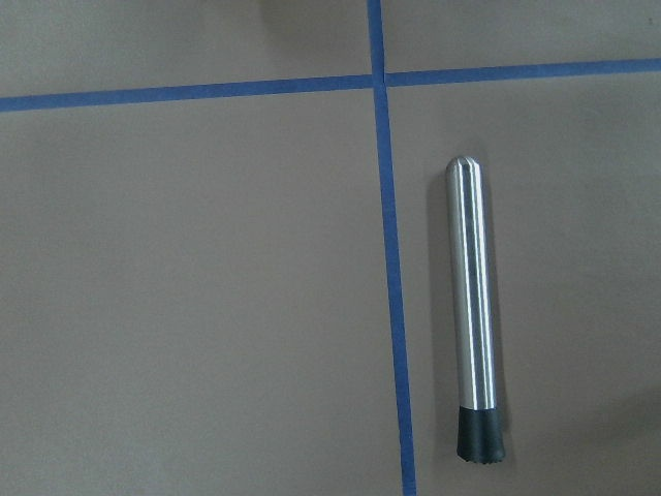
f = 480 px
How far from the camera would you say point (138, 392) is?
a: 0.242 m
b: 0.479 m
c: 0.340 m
c: 0.340 m
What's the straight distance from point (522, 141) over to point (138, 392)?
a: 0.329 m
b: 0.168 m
a: 0.329 m
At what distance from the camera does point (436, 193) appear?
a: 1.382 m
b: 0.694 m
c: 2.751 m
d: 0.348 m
d: 0.348 m
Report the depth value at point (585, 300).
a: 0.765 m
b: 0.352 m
b: 0.352 m
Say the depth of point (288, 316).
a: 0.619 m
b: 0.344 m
b: 0.344 m
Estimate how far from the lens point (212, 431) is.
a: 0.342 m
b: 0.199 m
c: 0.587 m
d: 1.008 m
a: 0.342 m
